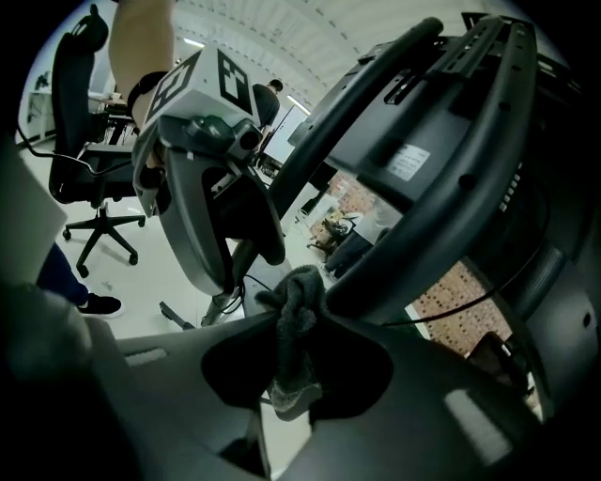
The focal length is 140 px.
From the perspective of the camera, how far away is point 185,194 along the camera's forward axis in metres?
0.062

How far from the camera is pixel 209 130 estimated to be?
0.074 meters

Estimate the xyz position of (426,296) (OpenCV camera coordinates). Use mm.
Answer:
(1883, 848, 1633)

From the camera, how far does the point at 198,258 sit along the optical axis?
6.2 cm

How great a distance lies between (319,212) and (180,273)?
9.126 ft

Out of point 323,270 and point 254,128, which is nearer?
point 254,128

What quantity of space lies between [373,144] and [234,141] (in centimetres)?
24.7

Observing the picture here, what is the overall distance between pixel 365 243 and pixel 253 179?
2.012 m

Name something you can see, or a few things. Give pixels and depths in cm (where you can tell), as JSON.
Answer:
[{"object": "grey cloth", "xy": [298, 318], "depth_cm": 9.0}, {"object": "screen", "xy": [451, 160]}]

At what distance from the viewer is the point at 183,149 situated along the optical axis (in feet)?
0.214

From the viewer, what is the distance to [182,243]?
62mm

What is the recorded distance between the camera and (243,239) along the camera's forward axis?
0.153 meters

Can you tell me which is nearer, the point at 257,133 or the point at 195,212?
the point at 195,212

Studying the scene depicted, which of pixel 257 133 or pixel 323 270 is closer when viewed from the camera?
pixel 257 133

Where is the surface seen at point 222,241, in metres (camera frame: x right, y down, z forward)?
(-0.046, 0.001, 0.077)

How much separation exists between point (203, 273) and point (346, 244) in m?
2.110

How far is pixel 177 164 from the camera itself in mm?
61

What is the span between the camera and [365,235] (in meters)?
1.771
